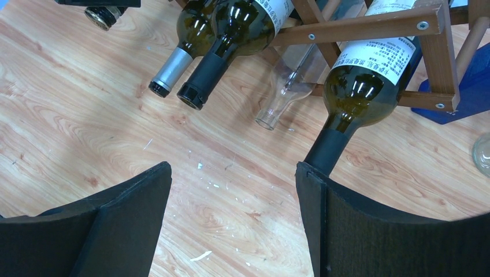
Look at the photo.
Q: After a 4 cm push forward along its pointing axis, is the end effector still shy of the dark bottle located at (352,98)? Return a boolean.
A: True
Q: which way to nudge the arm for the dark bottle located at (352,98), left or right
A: Right
